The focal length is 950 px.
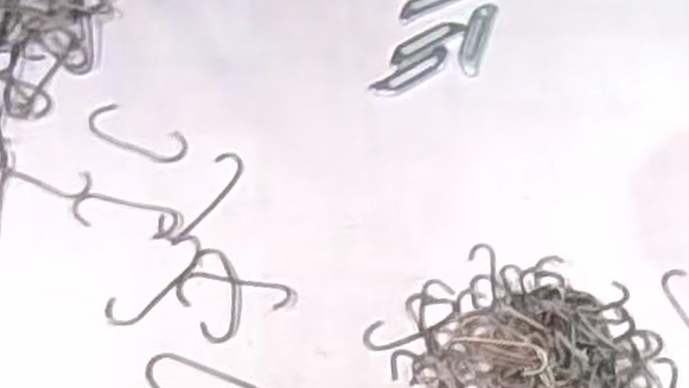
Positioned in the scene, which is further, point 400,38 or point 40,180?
point 400,38

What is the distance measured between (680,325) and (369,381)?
0.126m

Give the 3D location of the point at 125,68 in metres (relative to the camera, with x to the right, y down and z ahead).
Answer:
(-0.098, -0.056, 0.425)

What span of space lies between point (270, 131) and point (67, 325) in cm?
11.8

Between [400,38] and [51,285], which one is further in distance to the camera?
[400,38]

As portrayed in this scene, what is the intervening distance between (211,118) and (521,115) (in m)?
0.136

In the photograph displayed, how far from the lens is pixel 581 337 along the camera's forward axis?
369mm

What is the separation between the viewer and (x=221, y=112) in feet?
1.367

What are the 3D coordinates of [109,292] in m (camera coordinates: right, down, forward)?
(-0.093, 0.039, 0.375)

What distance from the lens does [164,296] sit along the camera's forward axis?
0.375m

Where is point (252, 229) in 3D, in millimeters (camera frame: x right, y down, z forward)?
(-38, 15, 390)

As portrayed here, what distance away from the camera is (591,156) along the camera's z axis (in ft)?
1.349

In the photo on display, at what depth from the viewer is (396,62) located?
1.417 feet

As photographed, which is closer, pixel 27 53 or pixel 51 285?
pixel 51 285

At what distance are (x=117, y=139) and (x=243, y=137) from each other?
0.054m

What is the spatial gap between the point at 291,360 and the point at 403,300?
51mm

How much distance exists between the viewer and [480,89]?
42.7 centimetres

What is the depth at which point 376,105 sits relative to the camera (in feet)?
1.382

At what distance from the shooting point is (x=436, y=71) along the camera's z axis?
430 mm

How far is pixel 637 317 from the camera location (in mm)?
379

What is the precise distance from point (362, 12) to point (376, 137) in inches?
2.69
